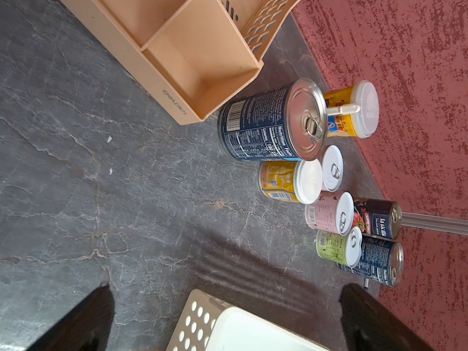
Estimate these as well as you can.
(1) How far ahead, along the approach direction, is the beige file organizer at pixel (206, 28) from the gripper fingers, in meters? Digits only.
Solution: 0.19
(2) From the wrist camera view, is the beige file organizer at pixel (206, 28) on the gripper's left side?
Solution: Yep.
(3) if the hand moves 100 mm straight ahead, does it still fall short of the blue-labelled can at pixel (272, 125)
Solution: Yep.
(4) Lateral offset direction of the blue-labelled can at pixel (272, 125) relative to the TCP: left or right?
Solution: right
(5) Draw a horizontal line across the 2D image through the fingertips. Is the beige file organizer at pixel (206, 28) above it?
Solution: Yep.
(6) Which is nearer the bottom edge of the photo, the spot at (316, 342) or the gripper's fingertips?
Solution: The spot at (316, 342).
